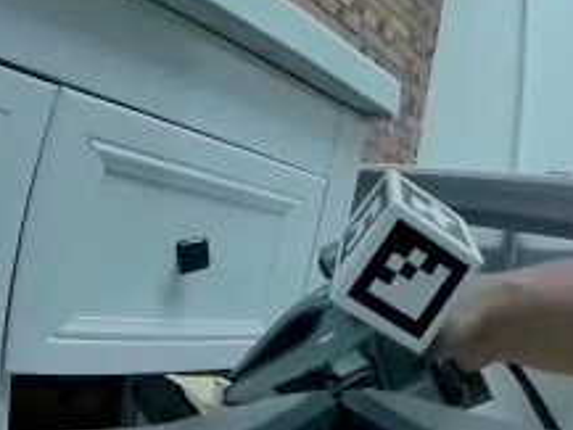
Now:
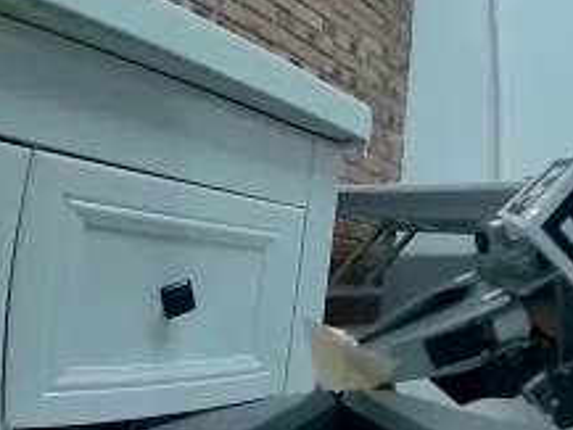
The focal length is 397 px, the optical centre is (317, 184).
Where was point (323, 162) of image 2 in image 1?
[349, 133]
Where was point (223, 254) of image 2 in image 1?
[242, 215]
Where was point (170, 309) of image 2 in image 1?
[184, 266]
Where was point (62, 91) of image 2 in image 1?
[95, 30]
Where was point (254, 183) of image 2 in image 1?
[280, 146]
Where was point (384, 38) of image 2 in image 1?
[412, 21]
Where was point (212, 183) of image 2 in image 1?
[237, 141]
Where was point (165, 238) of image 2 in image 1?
[185, 192]
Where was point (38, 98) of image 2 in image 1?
[70, 36]
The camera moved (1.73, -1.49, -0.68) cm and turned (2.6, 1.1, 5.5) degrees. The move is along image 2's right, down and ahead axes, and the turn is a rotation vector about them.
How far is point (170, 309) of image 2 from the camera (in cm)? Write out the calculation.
Same point in image 1: (184, 266)
Lens distortion: too large to triangulate
Estimated depth ≈ 32.8 cm
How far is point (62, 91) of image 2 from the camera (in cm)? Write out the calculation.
Same point in image 1: (95, 30)
Lens distortion: too large to triangulate
Estimated depth ≈ 28.4 cm
